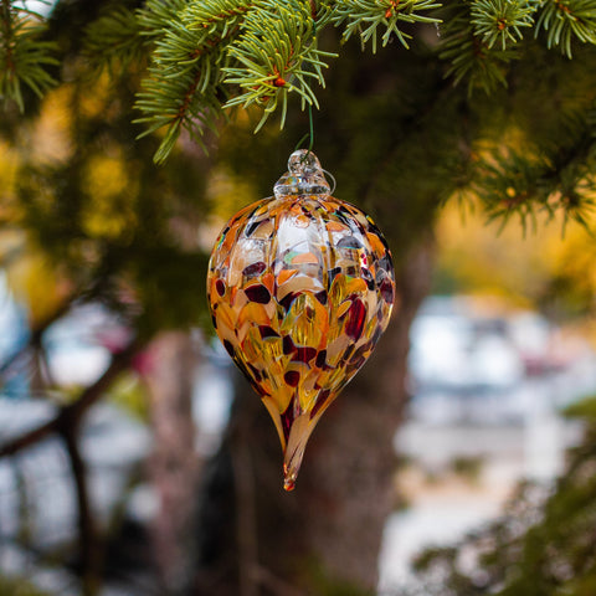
Query: What is the distance between the camera and pixel [261, 381]? I need it in centimeters. No need to be exact. Just the number.
Result: 42
Query: What is the distance between the camera and the glass ornament at [299, 299]? I need it in centimeters. No need to be exact. Just the number.
Result: 40
Query: What is the distance between the camera and pixel [277, 256]? I need it in centimeters. No need to be exact. Just the number.
Result: 40
Query: What is the distance between the camera and pixel [297, 435]? I need it in centimeters. No need to be exact. Just the number.
Result: 42
